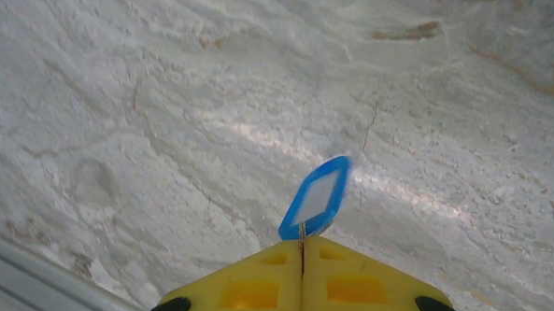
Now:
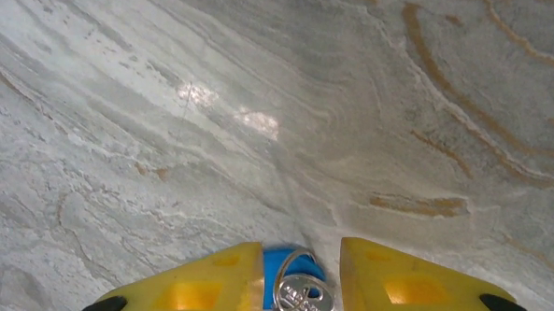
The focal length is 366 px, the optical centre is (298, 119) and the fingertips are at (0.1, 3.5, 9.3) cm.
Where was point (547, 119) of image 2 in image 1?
out of view
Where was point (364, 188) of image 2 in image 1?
[368, 25]
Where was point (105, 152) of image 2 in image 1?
[176, 34]
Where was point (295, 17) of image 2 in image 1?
out of view
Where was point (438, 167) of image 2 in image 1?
out of view
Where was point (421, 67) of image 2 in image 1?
out of view
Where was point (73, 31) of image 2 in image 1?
out of view
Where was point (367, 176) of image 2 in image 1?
[369, 16]
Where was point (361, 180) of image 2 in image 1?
[365, 20]
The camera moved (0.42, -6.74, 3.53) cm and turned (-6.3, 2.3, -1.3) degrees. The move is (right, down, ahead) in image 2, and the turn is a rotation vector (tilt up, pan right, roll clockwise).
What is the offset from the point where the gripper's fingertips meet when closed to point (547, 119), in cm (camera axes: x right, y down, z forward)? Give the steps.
Same point in image 1: out of view, so can't triangulate
Depth: about 7.9 cm
Right of the camera = (x - centre x) * depth / focal length = (547 - 298) * 7.9 / 366 = 5.4 cm
Down from the camera = (y - centre y) * depth / focal length = (119 - 119) * 7.9 / 366 = 0.0 cm
From the fingertips = (right, down, depth) - fingertips = (5.4, 0.0, 7.9) - (0.1, 3.5, 9.3) = (5.3, -3.5, -1.4) cm
If I closed now, would that point be between the fingertips? no
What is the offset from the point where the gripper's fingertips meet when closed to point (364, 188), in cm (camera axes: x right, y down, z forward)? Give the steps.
Same point in image 1: (368, 25)
Lens distortion: small
Corrected for the turn = (368, 25) rotated by (6.3, -2.3, 1.3) degrees = (358, -17)
Parallax in y = -17 - 188 = -205 px
Pixels from centre = -17 - 119 = -136 px
Depth = (focal length * move down - pixels from centre * move ahead) / parallax = (366 * (-6.74) - (-136) * 3.53) / (-205) = (-2466.84 - (-480.08)) / (-205) = -1986.76 / (-205) = 9.7 cm
Right of the camera = (x - centre x) * depth / focal length = (364 - 298) * 9.7 / 366 = 1.7 cm
Down from the camera = (y - centre y) * depth / focal length = (188 - 119) * 9.7 / 366 = 1.8 cm
From the fingertips = (right, down, depth) - fingertips = (1.7, 1.8, 9.7) - (0.1, 3.5, 9.3) = (1.6, -1.7, 0.4) cm
If I closed now, would that point be between the fingertips? maybe
